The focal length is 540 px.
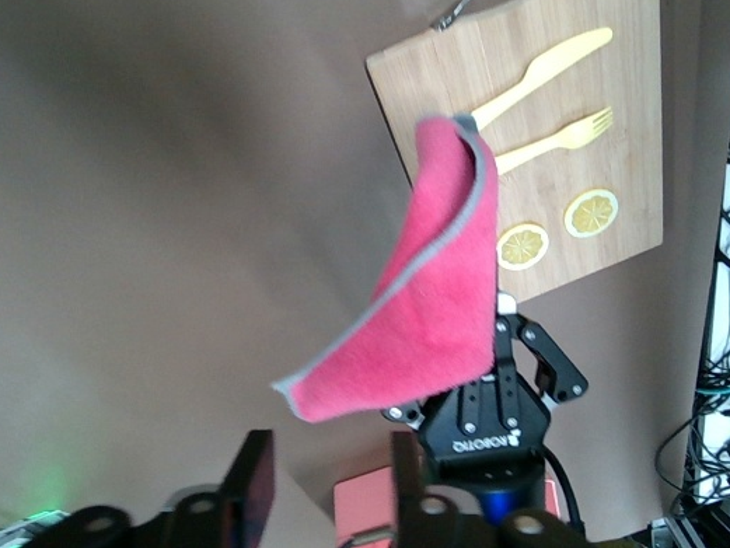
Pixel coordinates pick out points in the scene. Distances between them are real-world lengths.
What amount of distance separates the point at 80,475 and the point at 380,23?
682 mm

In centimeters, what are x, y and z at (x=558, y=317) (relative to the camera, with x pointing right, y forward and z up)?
(24.9, 69.9, -5.6)

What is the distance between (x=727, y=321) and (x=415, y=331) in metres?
0.727

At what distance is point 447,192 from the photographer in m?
0.264

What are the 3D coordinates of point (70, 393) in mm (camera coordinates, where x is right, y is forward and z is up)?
(-337, 624, -136)

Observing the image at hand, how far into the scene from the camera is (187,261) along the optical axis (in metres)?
0.533

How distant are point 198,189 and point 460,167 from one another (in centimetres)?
29.4

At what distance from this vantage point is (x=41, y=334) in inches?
22.02

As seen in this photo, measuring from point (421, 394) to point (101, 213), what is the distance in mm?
353

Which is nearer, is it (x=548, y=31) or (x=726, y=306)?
(x=548, y=31)

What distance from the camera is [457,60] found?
44.4 centimetres

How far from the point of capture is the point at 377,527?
801 mm

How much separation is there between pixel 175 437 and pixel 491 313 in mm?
566

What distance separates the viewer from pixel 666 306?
0.727 metres

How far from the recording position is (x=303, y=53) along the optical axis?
425 mm

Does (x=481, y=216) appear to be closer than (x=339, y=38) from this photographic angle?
Yes

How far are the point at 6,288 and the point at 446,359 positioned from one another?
45.6 centimetres

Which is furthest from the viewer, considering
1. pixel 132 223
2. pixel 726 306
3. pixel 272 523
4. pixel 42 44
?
pixel 272 523

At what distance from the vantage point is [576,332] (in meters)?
0.726

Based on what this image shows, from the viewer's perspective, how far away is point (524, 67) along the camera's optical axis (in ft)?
1.504

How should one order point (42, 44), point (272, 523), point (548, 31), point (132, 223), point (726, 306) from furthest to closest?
point (272, 523)
point (726, 306)
point (132, 223)
point (548, 31)
point (42, 44)

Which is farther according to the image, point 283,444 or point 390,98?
point 283,444

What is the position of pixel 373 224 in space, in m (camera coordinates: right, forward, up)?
(0.009, 0.546, 0.050)
